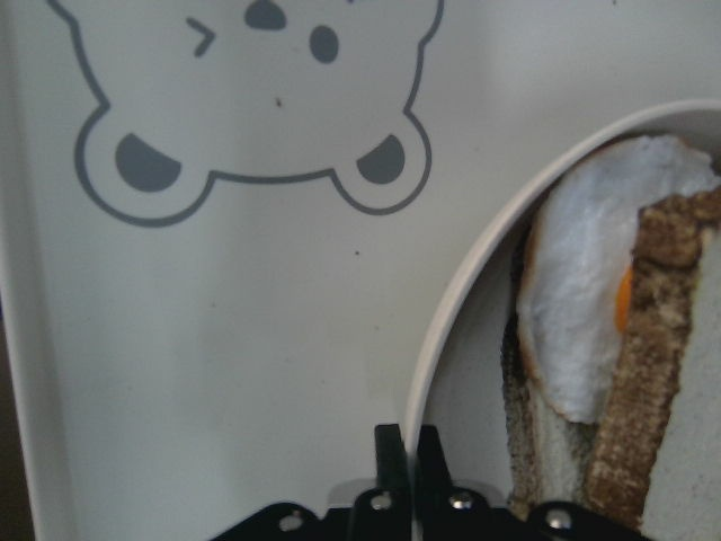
Q1. Measure how much further back the surface at x=693, y=95 is relative to the surface at x=17, y=27. Measure in mm. No need to be exact. Answer in JSON.
A1. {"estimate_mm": 78}

Q2. Can you tell if the surface at x=371, y=357 is closer to the camera than the surface at x=65, y=130? Answer in JSON.
A2. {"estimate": false}

Q3. Please tell me the depth of the surface at x=521, y=312 as seen from the camera. Measure in mm. No need to be exact. Answer in JSON.
A3. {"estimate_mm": 170}

Q4. Checking: how far is the surface at x=641, y=282 from my camera right now? Measure in mm. No need to be exact. Answer in JSON.
A4. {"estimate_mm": 152}

Q5. camera to the surface at x=169, y=349 distance pls
Measure in mm. No need to be exact. Answer in JSON.
A5. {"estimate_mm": 157}

Q6. For the log: distance between the surface at x=521, y=312 and the surface at x=17, y=27? Measure in mm. No need to be exact. Answer in JSON.
A6. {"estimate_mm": 165}

